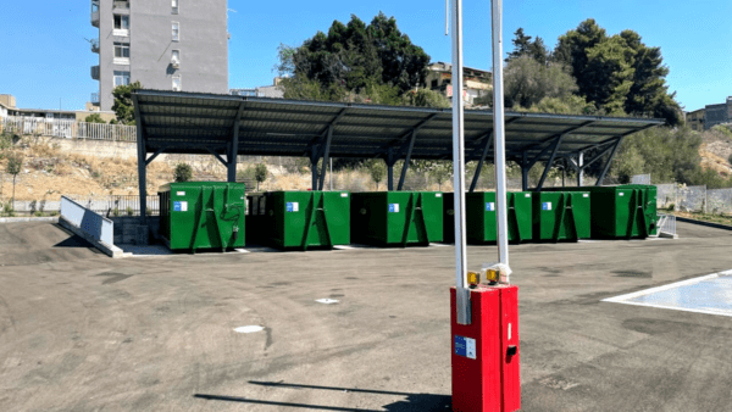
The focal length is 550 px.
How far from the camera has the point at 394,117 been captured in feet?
77.7

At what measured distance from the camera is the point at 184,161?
4488 centimetres

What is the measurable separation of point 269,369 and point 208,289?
17.7 ft

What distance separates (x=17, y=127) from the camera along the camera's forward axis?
41094 mm

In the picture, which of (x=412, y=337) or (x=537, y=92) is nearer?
(x=412, y=337)

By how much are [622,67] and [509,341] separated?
79.7 m

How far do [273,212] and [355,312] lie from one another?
40.0 ft

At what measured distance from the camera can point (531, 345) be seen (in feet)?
21.4

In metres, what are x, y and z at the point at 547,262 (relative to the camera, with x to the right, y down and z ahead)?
(4.99, 1.56, 15.20)

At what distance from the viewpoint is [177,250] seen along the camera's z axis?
58.9 ft

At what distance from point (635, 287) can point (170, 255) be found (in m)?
13.1

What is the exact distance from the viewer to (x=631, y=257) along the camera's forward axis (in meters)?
16.4

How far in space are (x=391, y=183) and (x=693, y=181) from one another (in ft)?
144

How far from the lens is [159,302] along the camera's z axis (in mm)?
9281

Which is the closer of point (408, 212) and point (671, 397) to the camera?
point (671, 397)

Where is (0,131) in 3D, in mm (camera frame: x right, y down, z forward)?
(-26761, -5495, 40438)

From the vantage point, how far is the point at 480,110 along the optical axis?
2362 cm

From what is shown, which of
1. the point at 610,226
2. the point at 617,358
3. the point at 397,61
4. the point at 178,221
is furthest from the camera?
the point at 397,61

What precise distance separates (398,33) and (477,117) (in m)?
44.7

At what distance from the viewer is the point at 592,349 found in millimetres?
6352

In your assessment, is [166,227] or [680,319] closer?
[680,319]

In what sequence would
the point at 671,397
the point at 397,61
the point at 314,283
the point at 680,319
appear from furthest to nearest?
the point at 397,61 > the point at 314,283 > the point at 680,319 > the point at 671,397

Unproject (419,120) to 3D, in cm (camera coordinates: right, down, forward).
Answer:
(233, -377, 2422)
